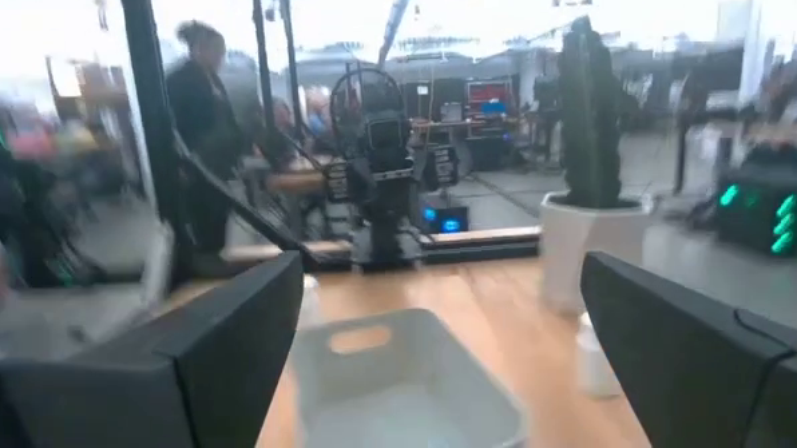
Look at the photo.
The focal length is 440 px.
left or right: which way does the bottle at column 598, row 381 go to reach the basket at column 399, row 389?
Left
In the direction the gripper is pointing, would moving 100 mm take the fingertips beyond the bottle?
No
